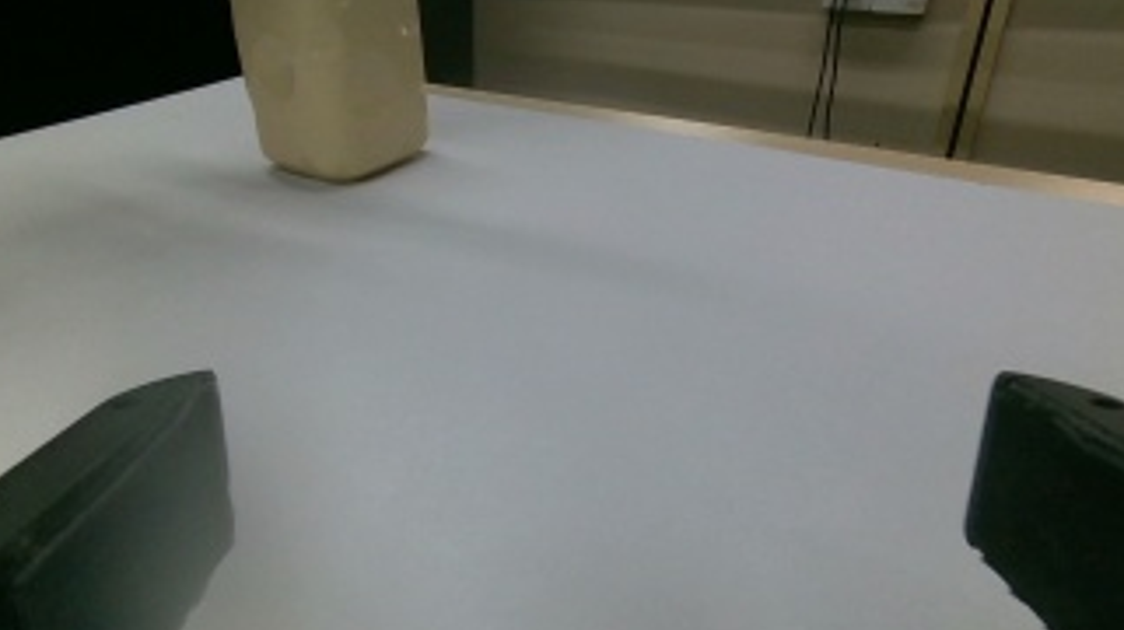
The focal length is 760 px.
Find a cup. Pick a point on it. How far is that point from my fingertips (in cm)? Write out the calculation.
Where the fingertips would meet: pixel (586, 389), depth ≈ 11.2 cm
Cup: pixel (323, 15), depth ≈ 37.5 cm
Forward = object depth - fingertip depth = 37.5 - 11.2 = 26.3 cm
Right of the fingertips ≈ -10.9 cm
Down from the fingertips ≈ -16.9 cm
Total distance = √(forward² + right² + down²) = √(26.3² + (-10.9)² + (-16.9)²) = 33.1 cm
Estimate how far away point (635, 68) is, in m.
1.56
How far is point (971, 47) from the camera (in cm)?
125.7
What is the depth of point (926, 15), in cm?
126.6
